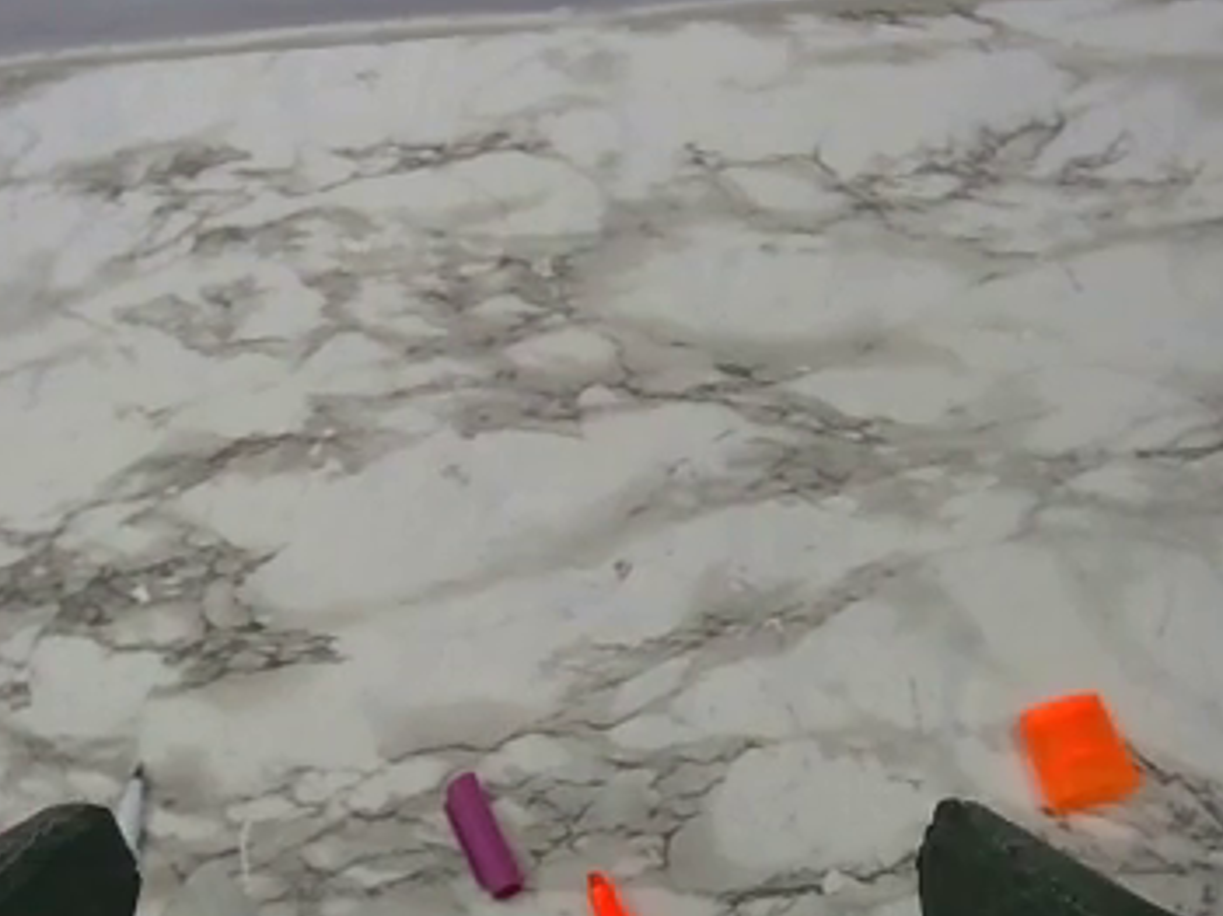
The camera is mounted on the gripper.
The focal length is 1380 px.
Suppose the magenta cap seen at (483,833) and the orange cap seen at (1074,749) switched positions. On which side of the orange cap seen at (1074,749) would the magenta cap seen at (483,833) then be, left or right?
right

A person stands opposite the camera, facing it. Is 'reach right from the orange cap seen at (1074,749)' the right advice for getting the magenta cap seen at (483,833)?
yes

